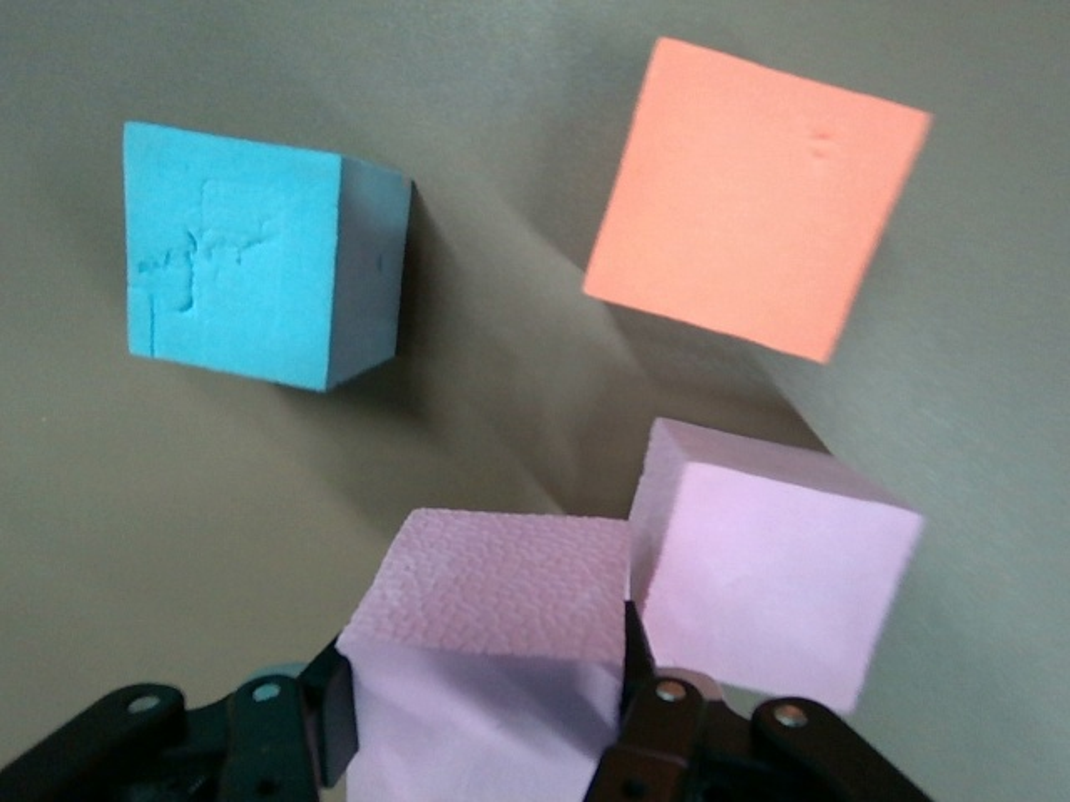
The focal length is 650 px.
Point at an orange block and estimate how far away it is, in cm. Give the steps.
Location: (763, 176)
Endpoints: (621, 164), (878, 238)
Span in pixels = √((878 − 621)² + (238 − 164)²) = 267 px
Actual span ≈ 6.2 cm
Depth = focal length × actual span ÷ span in pixels = 650 × 6.2 ÷ 267 = 15.1 cm
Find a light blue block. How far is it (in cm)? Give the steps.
Location: (264, 249)
Endpoints: (128, 240), (400, 284)
Span in pixels = √((400 − 128)² + (284 − 240)²) = 276 px
Actual span ≈ 7.8 cm
Depth = focal length × actual span ÷ span in pixels = 650 × 7.8 ÷ 276 = 18.4 cm
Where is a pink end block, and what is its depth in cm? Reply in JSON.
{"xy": [771, 555], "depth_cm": 17.1}
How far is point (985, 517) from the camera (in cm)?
22.0
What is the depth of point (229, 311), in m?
0.17
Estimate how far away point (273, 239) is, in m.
0.17
